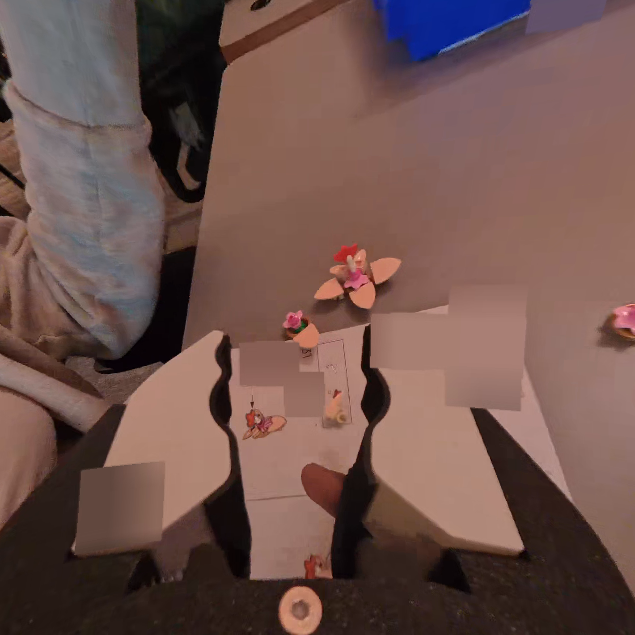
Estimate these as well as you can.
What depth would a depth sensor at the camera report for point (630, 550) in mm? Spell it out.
One hundred thirty-four millimetres
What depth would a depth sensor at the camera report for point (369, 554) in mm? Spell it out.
One hundred forty-eight millimetres
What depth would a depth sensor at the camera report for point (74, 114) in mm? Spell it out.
Two hundred twenty-five millimetres
